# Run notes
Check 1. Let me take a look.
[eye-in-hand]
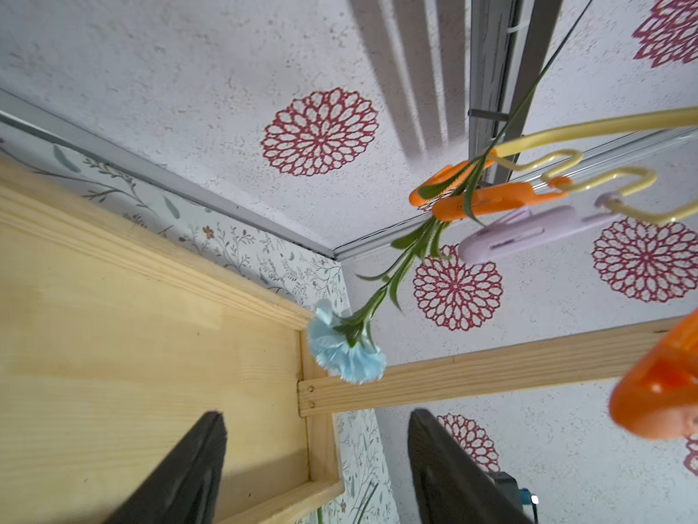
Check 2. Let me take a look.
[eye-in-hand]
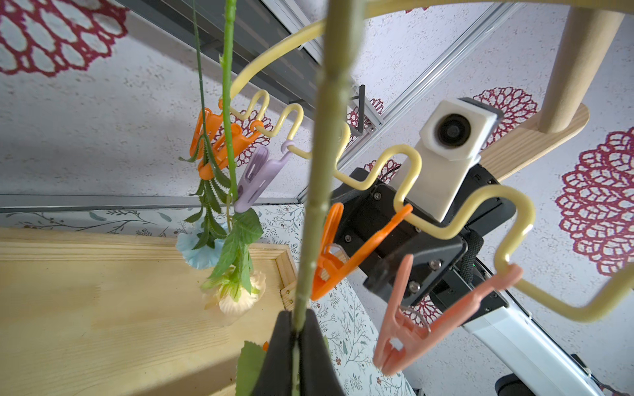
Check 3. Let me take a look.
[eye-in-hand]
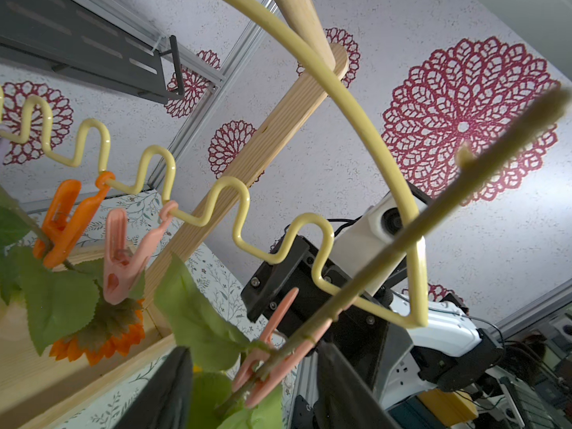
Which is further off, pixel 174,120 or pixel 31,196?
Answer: pixel 174,120
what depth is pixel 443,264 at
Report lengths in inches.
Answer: 30.8 inches
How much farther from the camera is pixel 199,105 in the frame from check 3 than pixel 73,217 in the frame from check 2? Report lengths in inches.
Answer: 17.9 inches
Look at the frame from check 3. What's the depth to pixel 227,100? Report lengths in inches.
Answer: 31.9 inches
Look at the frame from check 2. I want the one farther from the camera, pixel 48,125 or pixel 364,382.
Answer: pixel 364,382
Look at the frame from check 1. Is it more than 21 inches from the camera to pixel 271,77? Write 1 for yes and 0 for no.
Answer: 0
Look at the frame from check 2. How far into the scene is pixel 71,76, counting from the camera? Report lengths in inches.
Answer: 10.1 inches
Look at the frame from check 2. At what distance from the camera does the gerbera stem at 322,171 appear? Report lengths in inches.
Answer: 2.0 inches
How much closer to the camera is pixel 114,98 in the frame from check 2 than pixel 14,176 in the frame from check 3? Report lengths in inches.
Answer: 6.3 inches
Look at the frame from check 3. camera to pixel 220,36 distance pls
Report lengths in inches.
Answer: 26.0 inches
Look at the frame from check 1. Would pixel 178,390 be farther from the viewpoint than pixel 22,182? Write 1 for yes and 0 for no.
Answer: 1
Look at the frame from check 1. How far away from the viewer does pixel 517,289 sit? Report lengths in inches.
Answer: 28.9 inches
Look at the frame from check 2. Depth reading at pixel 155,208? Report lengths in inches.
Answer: 18.0 inches
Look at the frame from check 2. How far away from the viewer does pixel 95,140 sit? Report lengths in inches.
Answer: 12.8 inches
